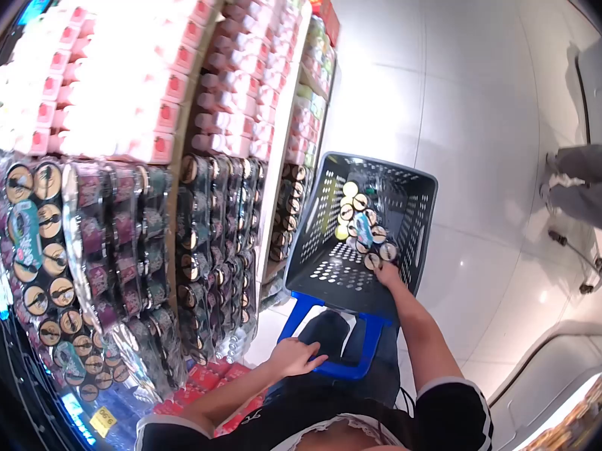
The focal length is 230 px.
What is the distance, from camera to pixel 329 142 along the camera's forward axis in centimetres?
117.4

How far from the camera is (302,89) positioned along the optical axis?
827 millimetres

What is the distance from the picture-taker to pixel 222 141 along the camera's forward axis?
51.9 cm

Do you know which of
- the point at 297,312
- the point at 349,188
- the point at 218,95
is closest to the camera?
the point at 218,95

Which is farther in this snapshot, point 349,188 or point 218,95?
point 349,188

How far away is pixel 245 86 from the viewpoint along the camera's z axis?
0.532 m

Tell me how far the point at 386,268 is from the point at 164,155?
2.040 ft

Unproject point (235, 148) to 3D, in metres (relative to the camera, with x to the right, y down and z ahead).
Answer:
(-0.171, -0.201, 0.566)

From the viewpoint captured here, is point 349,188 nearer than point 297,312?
No

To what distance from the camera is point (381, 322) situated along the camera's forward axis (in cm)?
56.7

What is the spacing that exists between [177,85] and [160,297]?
420 mm

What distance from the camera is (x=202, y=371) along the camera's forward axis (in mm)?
1418

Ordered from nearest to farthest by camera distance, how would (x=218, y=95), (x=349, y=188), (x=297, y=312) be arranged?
(x=218, y=95) < (x=297, y=312) < (x=349, y=188)

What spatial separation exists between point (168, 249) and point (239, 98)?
42.5 cm

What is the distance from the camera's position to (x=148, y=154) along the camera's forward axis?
320 mm

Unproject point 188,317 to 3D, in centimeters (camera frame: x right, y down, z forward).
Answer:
(-30.5, 25.1, 54.0)

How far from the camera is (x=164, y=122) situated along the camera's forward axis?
1.087ft

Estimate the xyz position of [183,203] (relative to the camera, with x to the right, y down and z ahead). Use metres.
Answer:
(-0.267, -0.050, 0.478)

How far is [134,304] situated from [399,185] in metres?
1.084

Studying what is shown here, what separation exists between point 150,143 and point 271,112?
45.3cm

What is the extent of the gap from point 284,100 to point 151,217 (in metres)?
0.580

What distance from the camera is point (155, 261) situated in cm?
38.1
